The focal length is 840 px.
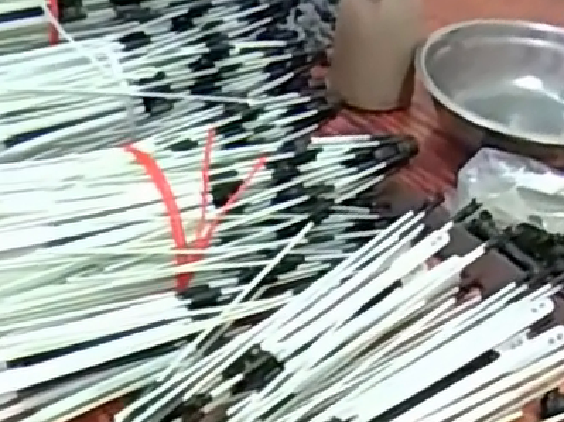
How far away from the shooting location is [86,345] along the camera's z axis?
47.4 centimetres

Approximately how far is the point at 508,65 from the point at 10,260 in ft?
1.753

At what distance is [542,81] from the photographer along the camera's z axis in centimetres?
82.9

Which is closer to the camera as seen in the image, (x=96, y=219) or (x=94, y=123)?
(x=96, y=219)

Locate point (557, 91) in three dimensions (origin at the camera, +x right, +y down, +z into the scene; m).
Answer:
(0.279, -0.122, 0.835)

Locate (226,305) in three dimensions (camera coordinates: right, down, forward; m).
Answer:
(-0.032, 0.057, 0.505)

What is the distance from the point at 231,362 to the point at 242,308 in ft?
0.118

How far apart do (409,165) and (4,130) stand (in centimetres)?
32.3

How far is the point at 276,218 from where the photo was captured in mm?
557

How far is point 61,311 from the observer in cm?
49.6

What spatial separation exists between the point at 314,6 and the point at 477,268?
43.5cm

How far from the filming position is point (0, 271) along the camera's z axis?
0.486 metres

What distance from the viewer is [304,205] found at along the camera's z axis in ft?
1.847

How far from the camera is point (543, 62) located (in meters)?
0.821

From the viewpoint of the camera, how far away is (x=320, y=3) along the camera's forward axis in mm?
934

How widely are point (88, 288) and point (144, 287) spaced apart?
33 mm

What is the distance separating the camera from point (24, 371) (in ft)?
1.496

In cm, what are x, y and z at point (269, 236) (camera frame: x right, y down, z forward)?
(-0.8, 1.7, 55.5)

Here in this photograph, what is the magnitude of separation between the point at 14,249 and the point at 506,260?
1.109 ft
